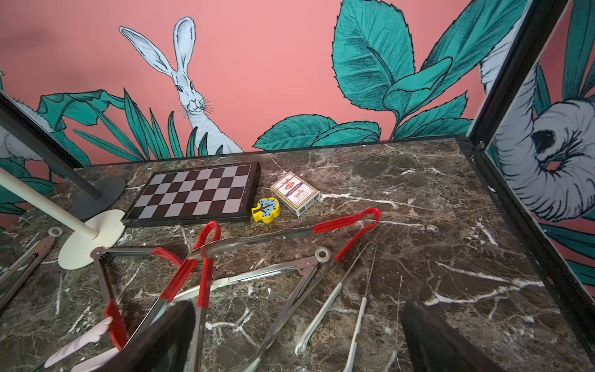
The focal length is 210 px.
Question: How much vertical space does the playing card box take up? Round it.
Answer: roughly 2 cm

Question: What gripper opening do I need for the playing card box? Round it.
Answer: roughly 6 cm

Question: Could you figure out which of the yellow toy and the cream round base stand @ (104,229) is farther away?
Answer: the cream round base stand

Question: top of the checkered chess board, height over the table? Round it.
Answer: roughly 3 cm

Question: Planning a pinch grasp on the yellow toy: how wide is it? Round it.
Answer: roughly 6 cm

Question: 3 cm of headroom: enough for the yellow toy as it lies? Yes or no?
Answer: yes

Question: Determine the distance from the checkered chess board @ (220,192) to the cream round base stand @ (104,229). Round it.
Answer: roughly 29 cm

